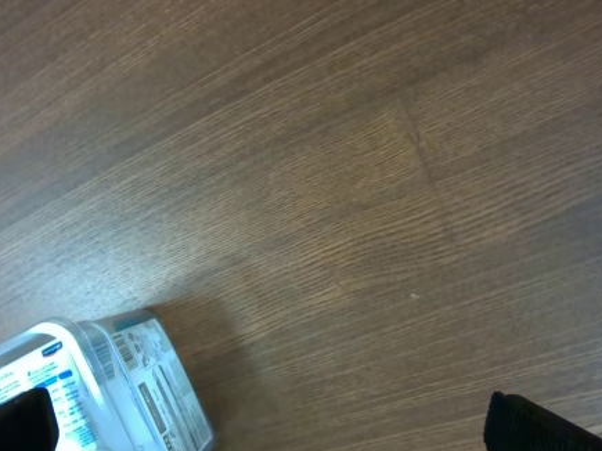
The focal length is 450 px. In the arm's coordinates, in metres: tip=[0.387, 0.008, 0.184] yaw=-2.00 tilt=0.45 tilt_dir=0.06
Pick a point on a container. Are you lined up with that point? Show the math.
Container: at (134, 447)
Going straight down, the gripper lands at: (352, 291)
Error right in the image ≈ -0.105 m
Error up in the image ≈ -0.074 m
Image right, in the arm's axes = (cos(yaw), sin(yaw)) = (cos(-2.00), sin(-2.00)) = (-0.416, -0.909)
Image up, in the arm's axes = (-sin(yaw), cos(yaw)) = (0.909, -0.416)
Move = error right * image right + error up * image up = -0.105 * (-0.416, -0.909) + (-0.074) * (0.909, -0.416) = (-0.024, 0.126) m
Goal = tip + move = (0.387, 0.008) + (-0.024, 0.126) = (0.363, 0.134) m
Length of the move = sqrt((-0.024)^2 + 0.126^2) = 0.128 m
Lined up (within 0.02 m)? 0.128 >= 0.02, so no
